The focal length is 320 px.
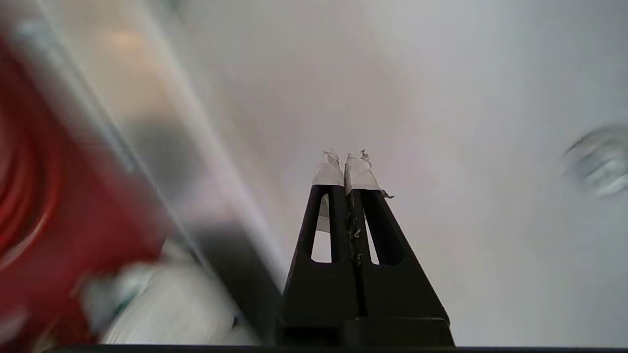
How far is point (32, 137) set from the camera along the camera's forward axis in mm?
499

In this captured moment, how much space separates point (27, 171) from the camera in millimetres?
503

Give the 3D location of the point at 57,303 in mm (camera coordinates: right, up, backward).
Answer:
(-489, -239, -591)

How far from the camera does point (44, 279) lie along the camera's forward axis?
0.589m

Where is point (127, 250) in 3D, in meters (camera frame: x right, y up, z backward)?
(-0.395, -0.154, -0.661)

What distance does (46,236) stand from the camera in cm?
59.3

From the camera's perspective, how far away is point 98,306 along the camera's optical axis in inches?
21.91

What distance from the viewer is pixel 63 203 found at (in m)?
0.600

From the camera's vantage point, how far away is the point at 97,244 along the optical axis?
643 millimetres

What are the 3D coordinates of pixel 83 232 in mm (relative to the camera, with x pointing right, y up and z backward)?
(-467, -111, -630)

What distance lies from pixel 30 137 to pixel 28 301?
12.18 inches

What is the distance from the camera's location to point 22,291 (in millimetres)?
568

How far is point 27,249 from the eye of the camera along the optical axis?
22.63 inches
